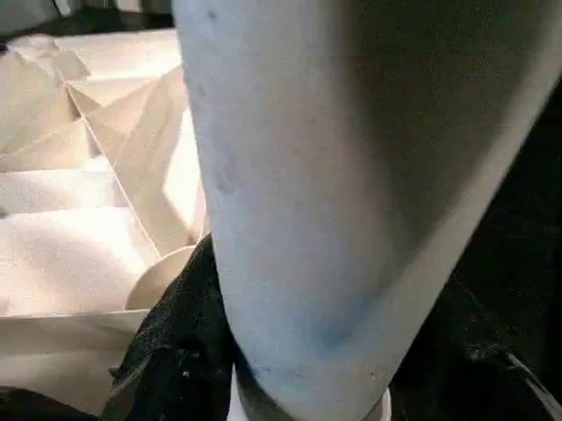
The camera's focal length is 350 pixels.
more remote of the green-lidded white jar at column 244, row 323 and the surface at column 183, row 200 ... no green-lidded white jar in view
